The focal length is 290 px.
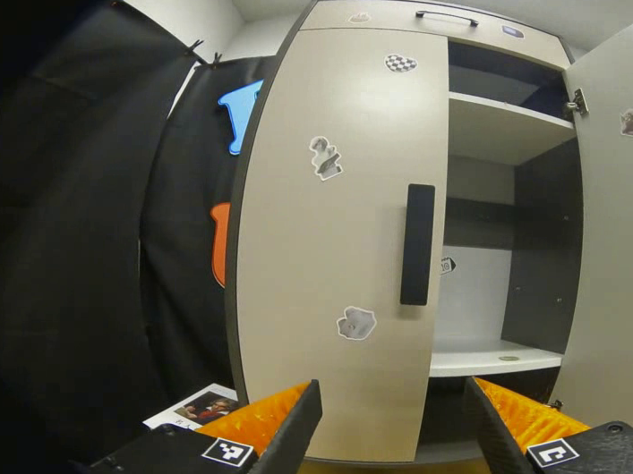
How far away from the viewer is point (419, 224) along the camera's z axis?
0.874 feet

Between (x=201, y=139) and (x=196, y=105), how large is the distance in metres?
0.166

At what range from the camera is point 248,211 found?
33.1 centimetres

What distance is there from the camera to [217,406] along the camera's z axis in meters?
0.492

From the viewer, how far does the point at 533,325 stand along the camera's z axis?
0.381 meters

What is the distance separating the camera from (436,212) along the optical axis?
0.941ft

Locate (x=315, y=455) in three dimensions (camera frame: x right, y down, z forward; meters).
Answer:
(-0.035, 0.368, 0.317)

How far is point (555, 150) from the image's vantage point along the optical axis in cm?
33.6

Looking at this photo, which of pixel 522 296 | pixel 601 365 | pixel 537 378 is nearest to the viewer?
pixel 601 365

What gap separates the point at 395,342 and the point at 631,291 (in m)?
0.299

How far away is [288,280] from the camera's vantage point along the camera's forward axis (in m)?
0.319

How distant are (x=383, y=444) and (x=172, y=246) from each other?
75.1 cm

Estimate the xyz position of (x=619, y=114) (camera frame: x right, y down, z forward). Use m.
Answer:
(0.343, -0.197, 0.167)

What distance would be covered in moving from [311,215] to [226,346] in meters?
0.622

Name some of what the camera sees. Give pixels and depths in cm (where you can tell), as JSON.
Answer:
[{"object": "printed booklet", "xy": [198, 406], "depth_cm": 47.4}, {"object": "handle", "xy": [449, 18]}]

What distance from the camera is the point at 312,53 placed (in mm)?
329

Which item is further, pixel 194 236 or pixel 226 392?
pixel 194 236

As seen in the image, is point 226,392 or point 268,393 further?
point 226,392
